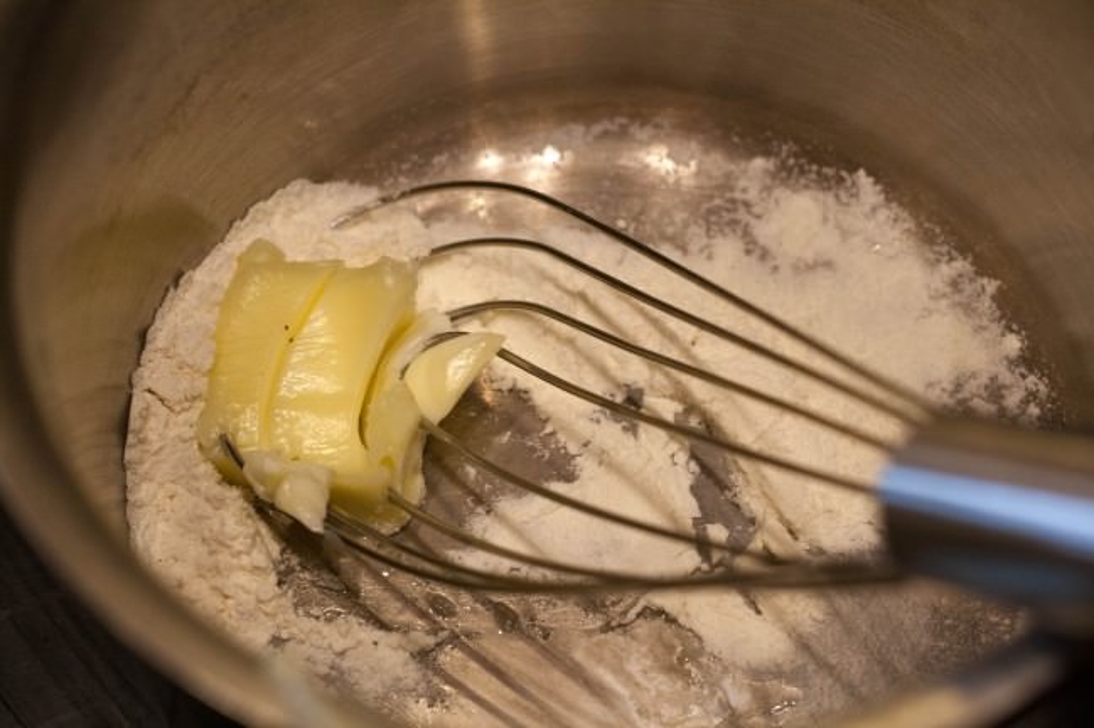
**Question:** Compute the depth of the butter @ (329, 383) in camera coordinates.
**Answer:** around 31.7 centimetres

**Question:** Find the true width of the butter @ (329, 383).
**Answer:** around 4.6 centimetres

